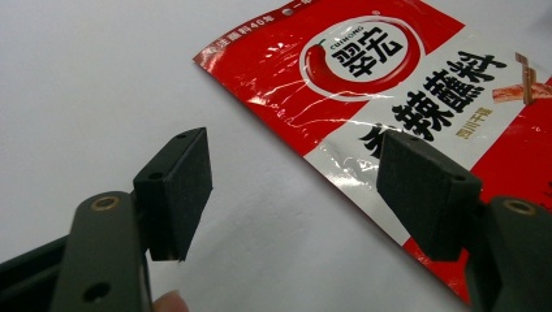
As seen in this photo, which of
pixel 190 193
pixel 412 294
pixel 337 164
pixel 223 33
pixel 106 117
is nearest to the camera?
pixel 190 193

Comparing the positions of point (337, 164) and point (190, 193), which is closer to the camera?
point (190, 193)

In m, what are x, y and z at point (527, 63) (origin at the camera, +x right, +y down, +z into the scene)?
(0.146, -0.054, 0.163)

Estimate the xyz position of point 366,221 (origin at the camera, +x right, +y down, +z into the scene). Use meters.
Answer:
(0.041, 0.030, 0.130)

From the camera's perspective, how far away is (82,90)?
0.173m

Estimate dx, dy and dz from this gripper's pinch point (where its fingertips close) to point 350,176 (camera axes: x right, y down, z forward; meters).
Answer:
(0.031, 0.014, 0.027)

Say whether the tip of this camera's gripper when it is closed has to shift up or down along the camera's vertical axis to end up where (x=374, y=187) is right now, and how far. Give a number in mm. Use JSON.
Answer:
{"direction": "down", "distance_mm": 19}

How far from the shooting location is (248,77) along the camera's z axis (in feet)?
0.554

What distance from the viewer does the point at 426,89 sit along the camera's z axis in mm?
158

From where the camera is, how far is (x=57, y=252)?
0.062 m

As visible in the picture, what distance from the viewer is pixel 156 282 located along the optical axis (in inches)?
4.64

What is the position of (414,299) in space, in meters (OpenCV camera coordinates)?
(0.056, 0.058, 0.113)

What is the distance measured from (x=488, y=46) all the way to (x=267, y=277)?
0.629 feet

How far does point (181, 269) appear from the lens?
12.1cm

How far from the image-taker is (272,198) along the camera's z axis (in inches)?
5.37

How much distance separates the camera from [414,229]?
0.282 feet

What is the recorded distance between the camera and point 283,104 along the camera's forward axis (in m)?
0.158

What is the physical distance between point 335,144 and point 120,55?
155 mm

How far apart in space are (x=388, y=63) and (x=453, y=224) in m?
0.122

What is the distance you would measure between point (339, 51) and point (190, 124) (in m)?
0.101

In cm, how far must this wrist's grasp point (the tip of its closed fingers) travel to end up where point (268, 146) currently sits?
4.5

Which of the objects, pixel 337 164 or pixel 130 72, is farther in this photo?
pixel 130 72

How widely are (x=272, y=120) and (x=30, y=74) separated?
0.530 ft

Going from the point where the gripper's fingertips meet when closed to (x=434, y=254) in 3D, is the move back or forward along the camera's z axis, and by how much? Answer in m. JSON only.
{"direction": "back", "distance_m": 0.029}

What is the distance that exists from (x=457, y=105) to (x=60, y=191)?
20.9 cm

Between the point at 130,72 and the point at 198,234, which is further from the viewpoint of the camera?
the point at 130,72

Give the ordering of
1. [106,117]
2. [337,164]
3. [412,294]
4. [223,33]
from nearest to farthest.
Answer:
[412,294]
[337,164]
[106,117]
[223,33]
